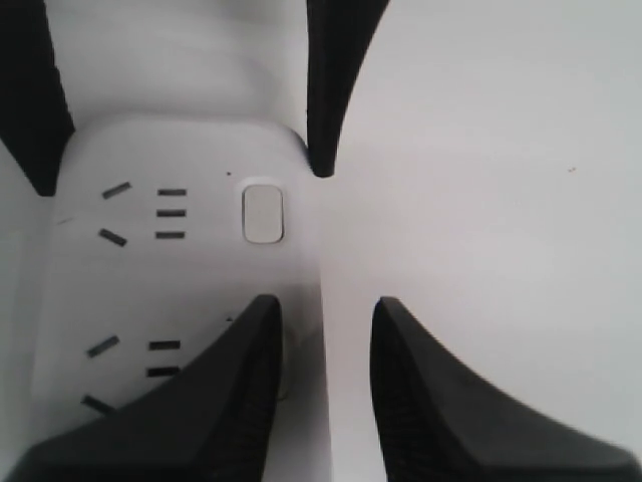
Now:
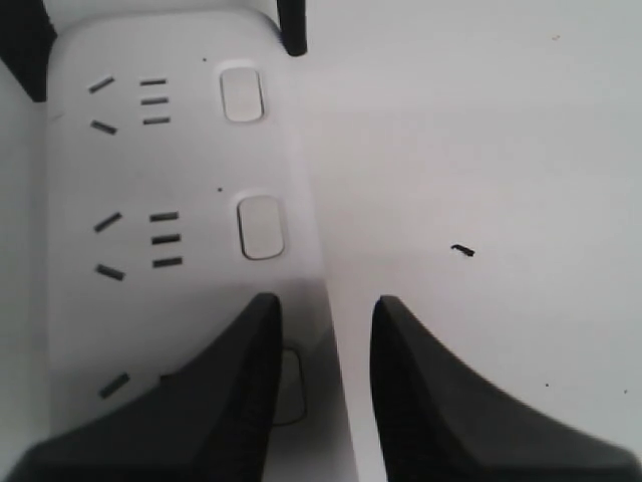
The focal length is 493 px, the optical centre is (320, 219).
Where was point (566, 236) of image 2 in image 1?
[568, 405]
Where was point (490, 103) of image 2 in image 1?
[502, 256]
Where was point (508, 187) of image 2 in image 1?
[514, 346]
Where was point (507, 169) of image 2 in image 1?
[514, 327]
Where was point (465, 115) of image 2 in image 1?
[478, 266]
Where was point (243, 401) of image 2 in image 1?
on the gripper
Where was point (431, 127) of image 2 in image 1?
[444, 274]
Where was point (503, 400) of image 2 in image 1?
on the gripper
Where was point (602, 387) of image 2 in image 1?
out of view
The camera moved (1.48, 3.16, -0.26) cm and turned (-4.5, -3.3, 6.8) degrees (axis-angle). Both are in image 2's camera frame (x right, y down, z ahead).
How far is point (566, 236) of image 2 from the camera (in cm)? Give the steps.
Same point in image 1: (568, 405)
Lens distortion: small
Corrected for the turn = (568, 405) rotated by (4.5, 3.3, -6.8) degrees = (617, 335)
Shift in y = 335 − 236 = 99 px
Pixels from centre = 335 − 219 = 116 px
Depth = (focal length × move down − pixels from centre × move ahead) / shift = (493 × 3.16 − 116 × (-0.26)) / 99 = (1557.88 − (-30.16)) / 99 = 1588.04 / 99 = 16.0 cm
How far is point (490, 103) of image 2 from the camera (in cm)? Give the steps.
Same point in image 1: (502, 256)
Lens distortion: small
Corrected for the turn = (502, 256) rotated by (4.5, 3.3, -6.8) degrees = (536, 194)
Shift in y = 194 − 103 = 91 px
Pixels from centre = 194 − 219 = -25 px
Depth = (focal length × move down − pixels from centre × move ahead) / shift = (493 × 3.16 − (-25) × (-0.26)) / 91 = (1557.88 − 6.5) / 91 = 1551.38 / 91 = 17.0 cm
